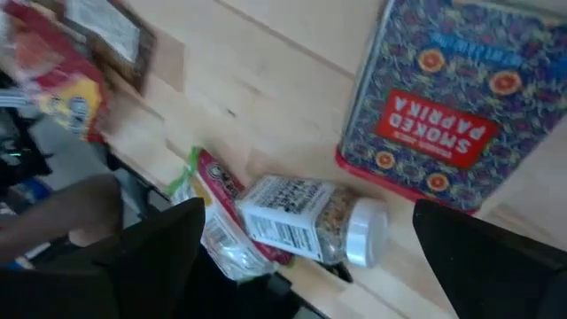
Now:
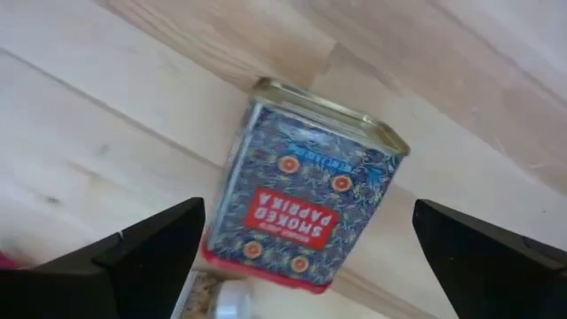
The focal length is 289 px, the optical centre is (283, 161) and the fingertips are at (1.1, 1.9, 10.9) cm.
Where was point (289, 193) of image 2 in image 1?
[430, 98]
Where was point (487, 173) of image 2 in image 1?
out of view
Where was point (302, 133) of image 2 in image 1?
[450, 15]
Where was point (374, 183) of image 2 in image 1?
[561, 82]
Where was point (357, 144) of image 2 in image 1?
[537, 22]
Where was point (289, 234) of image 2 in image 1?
[427, 146]
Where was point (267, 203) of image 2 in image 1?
[402, 109]
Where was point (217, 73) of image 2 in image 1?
out of view
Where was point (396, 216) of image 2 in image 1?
out of view
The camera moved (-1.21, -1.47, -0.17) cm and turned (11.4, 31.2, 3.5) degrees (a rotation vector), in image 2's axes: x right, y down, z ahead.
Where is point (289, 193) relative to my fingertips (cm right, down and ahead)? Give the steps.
Same point in image 1: (430, 98)
Lens distortion: small
With the camera's turn undone = (430, 98) rotated by (-11.4, -31.2, -3.5) degrees = (258, 158)
Parallax in y = 158 - 193 = -35 px
Pixels from centre = 158 - 161 = -3 px
Depth = (focal length × move down - pixels from centre × move ahead) / parallax = (289 × (-1.47) - (-3) × (-0.17)) / (-35) = (-424.83 - 0.51) / (-35) = -425.34 / (-35) = 12.2 cm
Right of the camera = (x - centre x) × depth / focal length = (289 - 283) × 12.2 / 289 = 0.3 cm
Down from the camera = (y - centre y) × depth / focal length = (193 - 161) × 12.2 / 289 = 1.4 cm
Offset = (right, down, depth) - fingertips = (0.3, 1.4, 12.2) - (1.1, 1.9, 10.9) = (-0.8, -0.5, 1.3) cm
Between the fingers? maybe
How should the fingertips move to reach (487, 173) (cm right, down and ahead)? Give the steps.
Same point in image 1: out of view, so can't triangulate
Estimated depth ≈ 15.6 cm
Right of the camera = (x - centre x) × depth / focal length = (487 - 283) × 15.6 / 289 = 11.0 cm
Down from the camera = (y - centre y) × depth / focal length = (173 - 161) × 15.6 / 289 = 0.6 cm
Offset = (right, down, depth) - fingertips = (11.0, 0.6, 15.6) - (1.1, 1.9, 10.9) = (9.9, -1.3, 4.7) cm
Between the fingers? no
